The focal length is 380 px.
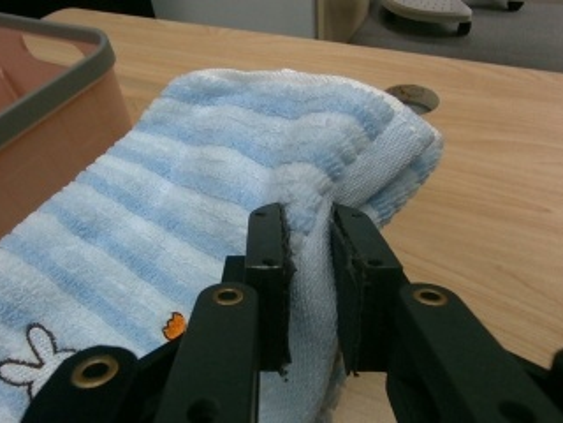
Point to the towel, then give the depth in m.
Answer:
(190,203), 0.139 m

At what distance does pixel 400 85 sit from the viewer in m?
0.354

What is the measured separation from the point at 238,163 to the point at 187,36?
0.395 meters

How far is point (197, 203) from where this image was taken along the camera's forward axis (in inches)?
5.43

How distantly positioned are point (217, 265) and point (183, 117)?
0.090m

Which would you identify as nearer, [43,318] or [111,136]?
[43,318]

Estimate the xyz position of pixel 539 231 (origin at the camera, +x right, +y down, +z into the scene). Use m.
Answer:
(0.156, 0.012, 0.234)

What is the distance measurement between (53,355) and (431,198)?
23.2cm

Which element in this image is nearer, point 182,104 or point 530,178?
point 182,104

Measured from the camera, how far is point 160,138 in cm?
17.1

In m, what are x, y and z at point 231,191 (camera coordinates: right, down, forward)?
(-0.018, -0.007, 0.135)

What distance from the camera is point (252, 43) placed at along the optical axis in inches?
17.33

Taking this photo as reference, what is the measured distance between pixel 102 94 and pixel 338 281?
24.6 cm

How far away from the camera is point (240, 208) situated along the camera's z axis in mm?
127

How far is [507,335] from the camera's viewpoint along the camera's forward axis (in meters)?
0.194

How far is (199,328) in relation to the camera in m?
0.061

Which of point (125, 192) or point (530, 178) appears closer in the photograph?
point (125, 192)

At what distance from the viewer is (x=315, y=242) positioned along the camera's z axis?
9.7 centimetres
